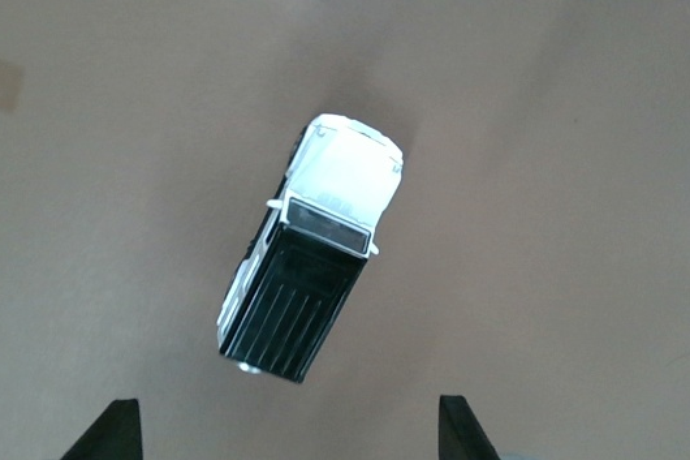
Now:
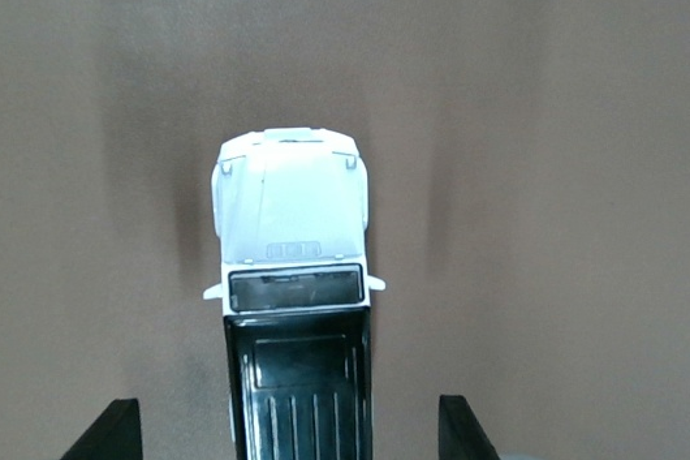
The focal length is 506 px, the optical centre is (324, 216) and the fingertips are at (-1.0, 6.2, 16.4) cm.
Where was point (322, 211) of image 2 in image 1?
[367, 189]
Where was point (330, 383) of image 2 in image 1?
[320, 293]
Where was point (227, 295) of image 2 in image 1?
[285, 210]
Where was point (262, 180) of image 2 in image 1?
[339, 150]
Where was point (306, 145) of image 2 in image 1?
[374, 143]
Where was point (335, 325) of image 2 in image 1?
[341, 260]
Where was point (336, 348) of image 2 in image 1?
[335, 274]
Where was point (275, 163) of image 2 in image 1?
[352, 144]
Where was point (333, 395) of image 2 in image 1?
[319, 301]
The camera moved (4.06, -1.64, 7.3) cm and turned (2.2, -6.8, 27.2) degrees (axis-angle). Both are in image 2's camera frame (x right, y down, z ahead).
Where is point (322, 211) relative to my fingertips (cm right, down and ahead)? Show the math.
In image 1: (367, 189)
Lens distortion: small
With the camera's turn undone = (367, 189) rotated by (-2.2, 6.8, -27.2) degrees = (413, 176)
Parallax in x = 413 − 322 = 91 px
Pixels from centre = 413 − 324 = 89 px
Depth = (focal length × move right − pixels from centre × move ahead) ÷ parallax = (506 × 4.06 − 89 × 7.3) ÷ 91 = (2054.36 − 649.7) ÷ 91 = 1404.66 ÷ 91 = 15.4 cm
Right of the camera = (x − centre x) × depth ÷ focal length = (322 − 324) × 15.4 ÷ 506 = -0.1 cm
Down from the camera = (y − centre y) × depth ÷ focal length = (211 − 216) × 15.4 ÷ 506 = -0.2 cm
From the fingertips = (right, down, depth) − fingertips = (-0.1, -0.2, 15.4) − (-1.0, 6.2, 16.4) = (0.9, -6.4, -1.0) cm
Between the fingers? no
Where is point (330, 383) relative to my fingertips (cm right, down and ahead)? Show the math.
In image 1: (320, 293)
Lens distortion: small
With the camera's turn undone = (320, 293) rotated by (-2.2, 6.8, -27.2) degrees = (419, 292)
Parallax in y = 292 − 383 = -91 px
Pixels from centre = 292 − 216 = 76 px
Depth = (focal length × move down − pixels from centre × move ahead) ÷ parallax = (506 × (-1.64) − 76 × 7.3) ÷ (-91) = (-829.84 − 554.8) ÷ (-91) = -1384.64 ÷ (-91) = 15.2 cm
Right of the camera = (x − centre x) × depth ÷ focal length = (330 − 324) × 15.2 ÷ 506 = 0.2 cm
Down from the camera = (y − centre y) × depth ÷ focal length = (383 − 216) × 15.2 ÷ 506 = 5.0 cm
From the fingertips = (right, down, depth) − fingertips = (0.2, 5.0, 15.2) − (-1.0, 6.2, 16.4) = (1.2, -1.2, -1.2) cm
Between the fingers? maybe
